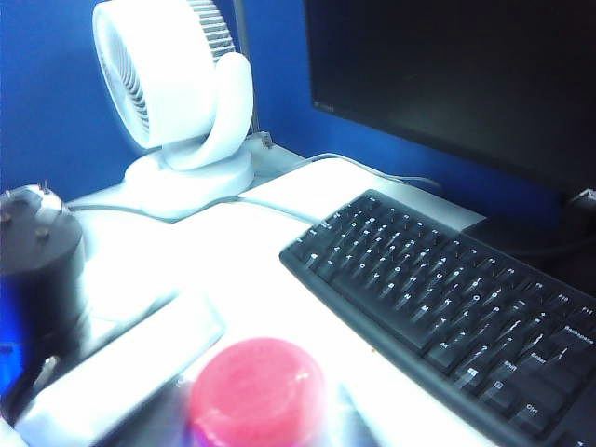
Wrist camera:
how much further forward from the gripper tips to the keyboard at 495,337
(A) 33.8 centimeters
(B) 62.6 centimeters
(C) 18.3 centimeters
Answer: C
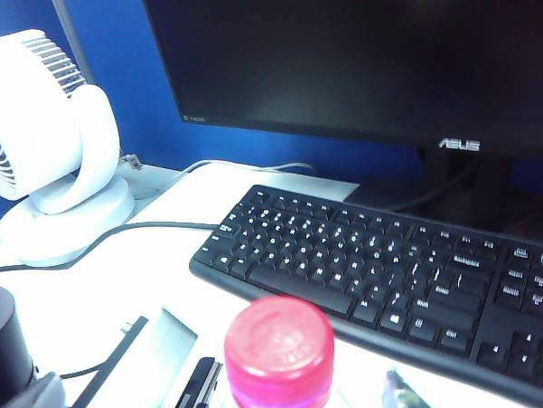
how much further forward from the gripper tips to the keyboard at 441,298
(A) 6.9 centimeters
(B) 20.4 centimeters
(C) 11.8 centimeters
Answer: B
